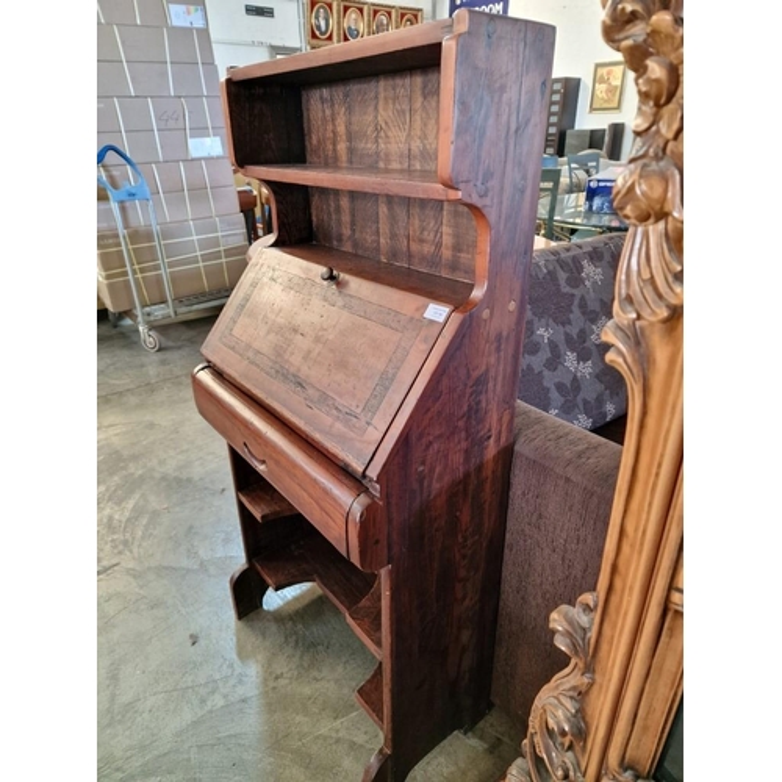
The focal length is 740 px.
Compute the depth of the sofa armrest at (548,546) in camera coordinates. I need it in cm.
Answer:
141.5 centimeters
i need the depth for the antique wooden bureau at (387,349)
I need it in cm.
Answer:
128.8 centimeters
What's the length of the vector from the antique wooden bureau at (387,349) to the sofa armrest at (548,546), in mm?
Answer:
497 millimeters
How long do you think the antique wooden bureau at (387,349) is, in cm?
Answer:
137.7 centimeters
